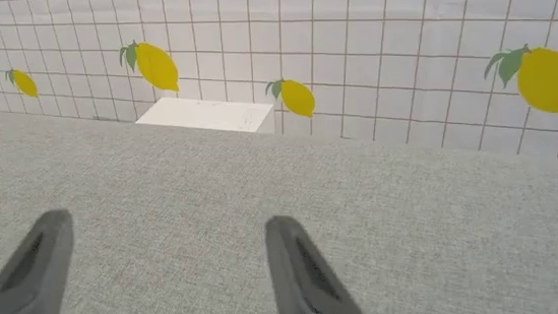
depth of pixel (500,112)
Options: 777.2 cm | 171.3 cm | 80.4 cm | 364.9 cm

80.4 cm

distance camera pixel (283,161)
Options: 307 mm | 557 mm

307 mm

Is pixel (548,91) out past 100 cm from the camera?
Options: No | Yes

No

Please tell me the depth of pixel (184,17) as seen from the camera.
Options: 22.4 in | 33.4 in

33.4 in

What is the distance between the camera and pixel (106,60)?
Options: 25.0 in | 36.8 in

36.8 in

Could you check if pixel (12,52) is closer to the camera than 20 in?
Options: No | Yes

No

